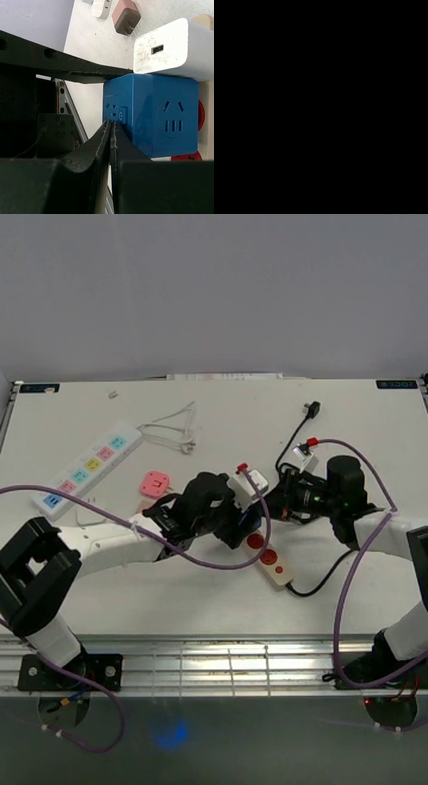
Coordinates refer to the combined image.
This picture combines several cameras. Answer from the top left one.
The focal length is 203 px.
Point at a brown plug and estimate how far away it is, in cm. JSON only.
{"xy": [125, 16], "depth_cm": 31.3}
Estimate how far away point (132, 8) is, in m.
0.315
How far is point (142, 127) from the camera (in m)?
0.137
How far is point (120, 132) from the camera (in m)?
0.114
